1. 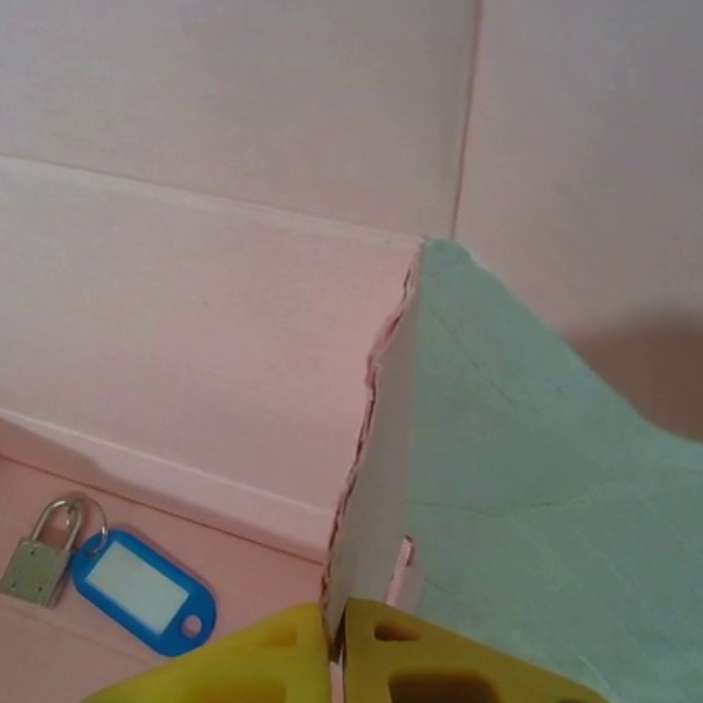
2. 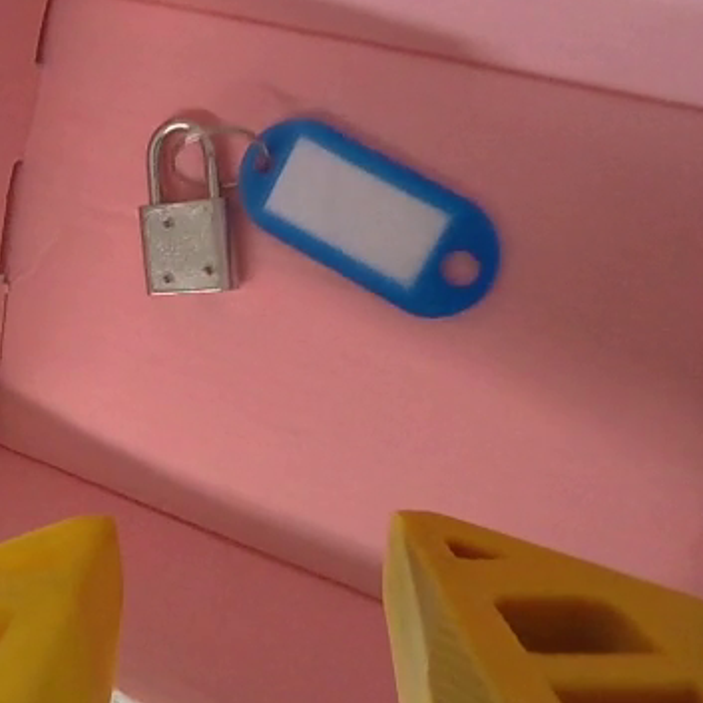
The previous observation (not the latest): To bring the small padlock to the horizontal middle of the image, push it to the right.
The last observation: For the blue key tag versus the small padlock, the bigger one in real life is the blue key tag.
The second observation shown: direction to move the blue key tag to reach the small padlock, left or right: left
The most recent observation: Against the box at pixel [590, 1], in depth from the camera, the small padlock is farther.
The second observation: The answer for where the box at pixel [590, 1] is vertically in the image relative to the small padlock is up.
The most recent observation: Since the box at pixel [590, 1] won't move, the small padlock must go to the right in the image to meet it.
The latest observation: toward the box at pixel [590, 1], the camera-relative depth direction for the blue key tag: closer
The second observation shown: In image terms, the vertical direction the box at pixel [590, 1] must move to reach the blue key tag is down.
